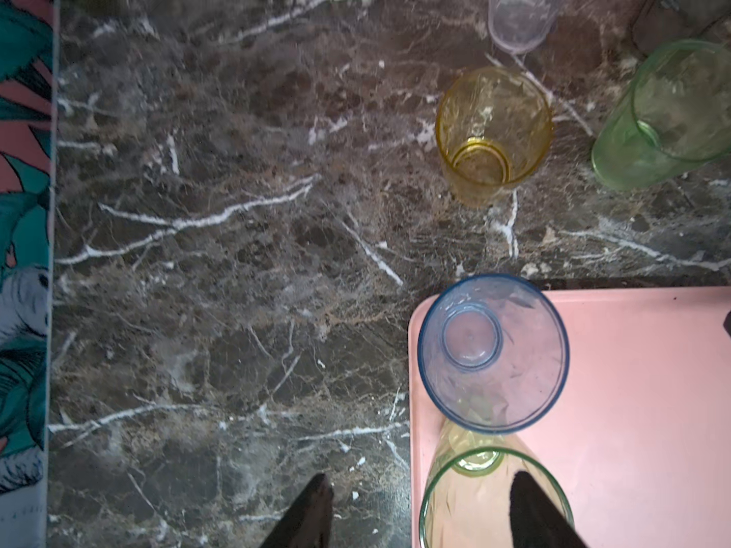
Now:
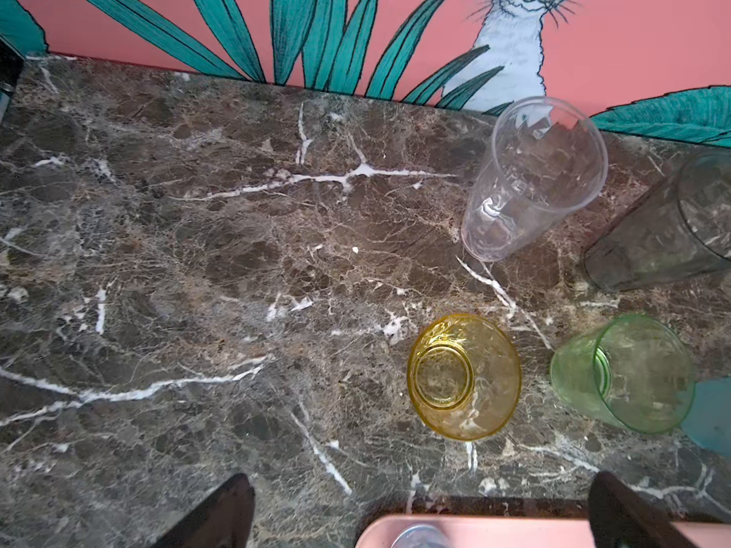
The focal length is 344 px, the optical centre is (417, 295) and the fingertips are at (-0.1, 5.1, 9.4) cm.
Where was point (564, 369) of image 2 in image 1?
[607, 148]
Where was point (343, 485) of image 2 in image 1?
[395, 278]
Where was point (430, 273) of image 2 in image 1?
[459, 75]
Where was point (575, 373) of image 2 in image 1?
[620, 146]
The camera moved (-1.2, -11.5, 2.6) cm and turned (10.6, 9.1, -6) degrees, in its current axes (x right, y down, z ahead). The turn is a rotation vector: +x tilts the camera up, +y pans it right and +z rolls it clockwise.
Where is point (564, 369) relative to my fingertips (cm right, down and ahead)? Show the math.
Match in image 1: (607, 148)
Lens distortion: small, but non-square pixels can throw off triangulation
Depth ≈ 30.6 cm
Right of the camera ≈ 13.1 cm
Down from the camera ≈ 6.2 cm
From the fingertips = (right, down, depth) - fingertips = (13.1, 6.2, 30.6) - (-0.1, 5.1, 9.4) = (13.2, 1.1, 21.2) cm
Between the fingers? no
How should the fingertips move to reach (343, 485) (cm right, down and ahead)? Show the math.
Match in image 1: (395, 278)
Lens distortion: small, but non-square pixels can throw off triangulation
Depth ≈ 30.3 cm
Right of the camera ≈ -6.5 cm
Down from the camera ≈ 15.7 cm
From the fingertips = (right, down, depth) - fingertips = (-6.5, 15.7, 30.3) - (-0.1, 5.1, 9.4) = (-6.4, 10.6, 20.9) cm
Between the fingers? no
